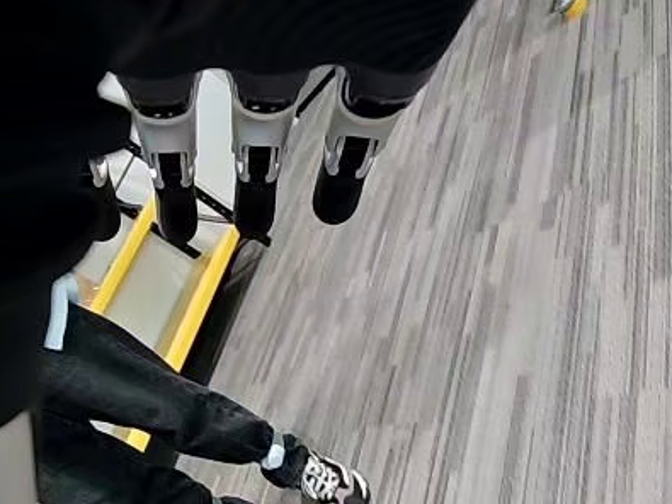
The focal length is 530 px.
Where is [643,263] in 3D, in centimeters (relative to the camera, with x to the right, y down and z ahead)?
(42.6, 2.3, 86.9)

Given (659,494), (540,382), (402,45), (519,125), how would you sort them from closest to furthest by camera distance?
1. (402,45)
2. (659,494)
3. (540,382)
4. (519,125)

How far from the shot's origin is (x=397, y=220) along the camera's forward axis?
1496 millimetres

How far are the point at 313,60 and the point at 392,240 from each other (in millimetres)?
1379

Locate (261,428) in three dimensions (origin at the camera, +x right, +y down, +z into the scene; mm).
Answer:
(-131, 317, 933)

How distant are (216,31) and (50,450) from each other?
829 mm

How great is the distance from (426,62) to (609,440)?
0.762m

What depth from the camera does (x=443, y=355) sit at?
1.047 metres

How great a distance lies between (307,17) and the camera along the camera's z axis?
0.078 m

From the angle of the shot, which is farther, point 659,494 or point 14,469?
point 659,494

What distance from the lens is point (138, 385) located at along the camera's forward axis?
76.4 centimetres

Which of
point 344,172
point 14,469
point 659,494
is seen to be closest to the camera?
point 14,469

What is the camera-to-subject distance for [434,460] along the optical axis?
35.76 inches

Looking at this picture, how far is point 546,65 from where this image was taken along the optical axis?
1.372 metres

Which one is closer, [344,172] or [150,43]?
[150,43]

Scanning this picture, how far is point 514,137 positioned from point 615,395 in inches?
27.03

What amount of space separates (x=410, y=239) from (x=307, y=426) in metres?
0.522

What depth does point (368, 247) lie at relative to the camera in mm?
1536

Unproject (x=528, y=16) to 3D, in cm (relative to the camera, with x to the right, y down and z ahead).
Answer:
(46.7, -58.5, 158.5)

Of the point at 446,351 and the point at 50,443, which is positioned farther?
the point at 446,351

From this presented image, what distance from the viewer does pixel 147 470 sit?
0.816m

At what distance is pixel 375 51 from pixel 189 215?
0.396 feet

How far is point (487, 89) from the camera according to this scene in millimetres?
1528
